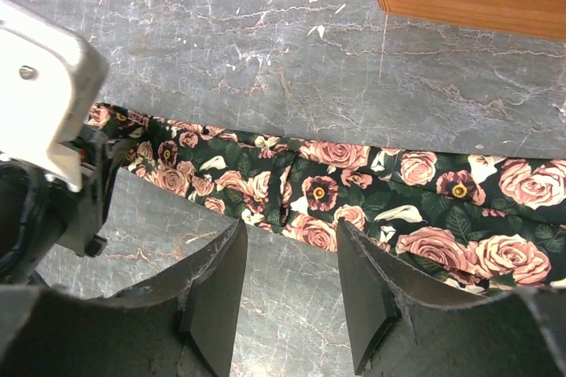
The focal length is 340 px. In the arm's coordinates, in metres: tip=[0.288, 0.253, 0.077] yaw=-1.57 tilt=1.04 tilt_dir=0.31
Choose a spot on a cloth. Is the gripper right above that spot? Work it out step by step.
Cloth: at (501, 223)
Spot straight below the gripper: (342, 224)
Gap right in the picture ≈ 0.083 m
Gap up in the picture ≈ 0.002 m
Picture right, in the arm's axes = (cos(yaw), sin(yaw)) = (cos(-1.57), sin(-1.57)) = (0.001, -1.000)
Picture up, in the arm's axes = (-sin(yaw), cos(yaw)) = (1.000, 0.001)
Move = gap right * picture right + gap up * picture up = 0.083 * (0.001, -1.000) + 0.002 * (1.000, 0.001) = (0.002, -0.083) m
New position = tip + move = (0.288, 0.253) + (0.002, -0.083) = (0.290, 0.170) m
Distance to move = sqrt(0.002^2 + (-0.083)^2) = 0.083 m
Lined up (within 0.02 m)? 0.083 >= 0.02, so no
